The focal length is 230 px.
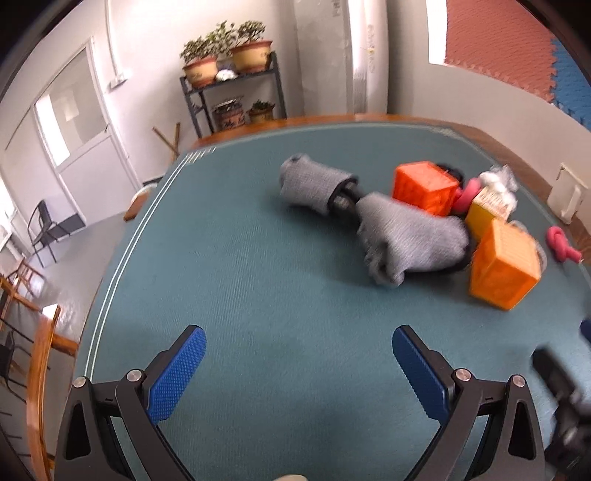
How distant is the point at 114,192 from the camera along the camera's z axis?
168.2 cm

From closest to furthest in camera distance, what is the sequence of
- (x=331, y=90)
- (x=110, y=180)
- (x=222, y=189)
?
1. (x=222, y=189)
2. (x=331, y=90)
3. (x=110, y=180)

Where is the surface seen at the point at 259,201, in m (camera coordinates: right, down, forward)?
(-0.051, -0.076, 0.292)

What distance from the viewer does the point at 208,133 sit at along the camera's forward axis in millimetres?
1456

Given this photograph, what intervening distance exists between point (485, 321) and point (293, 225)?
223 millimetres

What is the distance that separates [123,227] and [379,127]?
223.0 cm

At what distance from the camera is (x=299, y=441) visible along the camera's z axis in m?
0.115

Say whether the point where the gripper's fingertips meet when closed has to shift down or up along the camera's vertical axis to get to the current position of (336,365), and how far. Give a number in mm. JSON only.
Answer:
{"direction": "down", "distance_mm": 42}

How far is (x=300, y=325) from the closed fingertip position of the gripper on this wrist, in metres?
0.047

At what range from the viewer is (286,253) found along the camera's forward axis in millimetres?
226

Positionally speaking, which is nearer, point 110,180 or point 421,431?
point 421,431

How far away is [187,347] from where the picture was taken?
0.289ft

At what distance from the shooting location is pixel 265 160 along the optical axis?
15.00 inches

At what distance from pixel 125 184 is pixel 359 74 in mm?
2161

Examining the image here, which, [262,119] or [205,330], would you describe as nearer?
[205,330]

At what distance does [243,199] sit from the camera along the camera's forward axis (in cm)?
30.1

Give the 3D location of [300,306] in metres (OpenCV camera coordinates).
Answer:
(0.002, 0.039, 0.186)

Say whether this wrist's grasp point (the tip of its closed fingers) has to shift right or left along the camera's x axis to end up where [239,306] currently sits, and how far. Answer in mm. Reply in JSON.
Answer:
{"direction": "left", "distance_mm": 51}

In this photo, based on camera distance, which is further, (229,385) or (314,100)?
(314,100)

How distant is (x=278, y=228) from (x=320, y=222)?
48 millimetres

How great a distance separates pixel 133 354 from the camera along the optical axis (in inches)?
6.49

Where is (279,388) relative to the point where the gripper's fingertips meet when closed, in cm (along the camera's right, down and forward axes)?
(-1.3, 5.7, 1.2)

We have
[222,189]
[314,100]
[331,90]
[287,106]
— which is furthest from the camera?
[287,106]

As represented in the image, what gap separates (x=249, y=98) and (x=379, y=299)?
1657mm

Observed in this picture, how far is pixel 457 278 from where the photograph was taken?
0.587 feet

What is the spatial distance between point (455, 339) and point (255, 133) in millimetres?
582

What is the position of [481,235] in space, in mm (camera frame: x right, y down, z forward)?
(202, -26, 192)
